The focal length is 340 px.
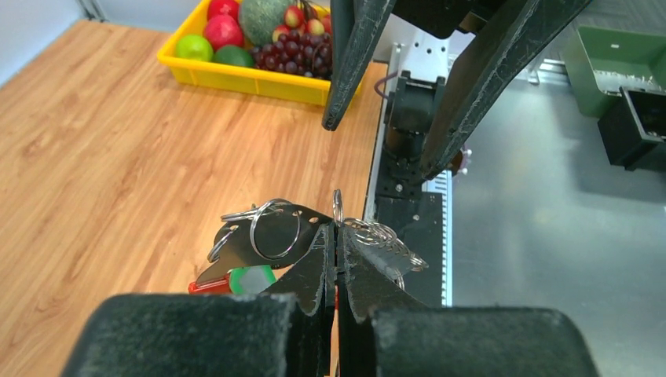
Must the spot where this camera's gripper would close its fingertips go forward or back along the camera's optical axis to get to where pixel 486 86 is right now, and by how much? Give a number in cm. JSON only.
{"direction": "back", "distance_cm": 3.4}

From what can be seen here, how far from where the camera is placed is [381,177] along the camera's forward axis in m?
0.537

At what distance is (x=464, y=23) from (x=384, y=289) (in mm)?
136

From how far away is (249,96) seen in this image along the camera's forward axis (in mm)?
642

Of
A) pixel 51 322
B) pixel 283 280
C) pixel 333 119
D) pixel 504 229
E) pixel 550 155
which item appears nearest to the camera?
pixel 283 280

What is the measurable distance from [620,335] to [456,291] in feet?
0.675

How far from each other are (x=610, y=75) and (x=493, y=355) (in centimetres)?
88.1

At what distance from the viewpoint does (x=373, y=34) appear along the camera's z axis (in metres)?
0.112

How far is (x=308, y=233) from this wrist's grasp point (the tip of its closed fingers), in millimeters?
13

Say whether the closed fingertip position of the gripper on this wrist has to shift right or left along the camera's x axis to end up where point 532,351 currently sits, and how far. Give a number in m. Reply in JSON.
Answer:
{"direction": "right", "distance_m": 0.019}

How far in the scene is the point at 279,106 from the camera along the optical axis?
0.630 metres

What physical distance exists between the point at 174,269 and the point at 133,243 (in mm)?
75

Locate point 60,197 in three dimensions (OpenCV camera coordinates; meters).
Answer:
(-0.417, 0.009, 0.501)

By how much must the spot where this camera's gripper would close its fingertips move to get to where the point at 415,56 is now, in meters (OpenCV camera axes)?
(0.100, -0.193, 0.291)

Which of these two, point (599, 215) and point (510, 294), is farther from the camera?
point (599, 215)

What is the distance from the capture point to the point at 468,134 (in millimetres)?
121

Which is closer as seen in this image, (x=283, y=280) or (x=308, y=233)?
(x=283, y=280)

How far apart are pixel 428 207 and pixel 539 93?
391 millimetres

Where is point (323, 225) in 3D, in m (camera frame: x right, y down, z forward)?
(-0.007, 0.014, 0.144)

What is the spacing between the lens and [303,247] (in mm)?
153

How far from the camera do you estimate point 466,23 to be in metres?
0.158

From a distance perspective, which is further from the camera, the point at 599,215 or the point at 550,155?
the point at 550,155

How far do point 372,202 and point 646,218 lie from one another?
427 millimetres

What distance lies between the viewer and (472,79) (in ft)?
0.403

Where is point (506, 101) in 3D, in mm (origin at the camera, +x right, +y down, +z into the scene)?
(326, -176, 660)

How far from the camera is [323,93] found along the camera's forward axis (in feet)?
1.974

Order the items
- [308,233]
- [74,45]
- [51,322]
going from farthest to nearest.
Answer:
[74,45] → [51,322] → [308,233]
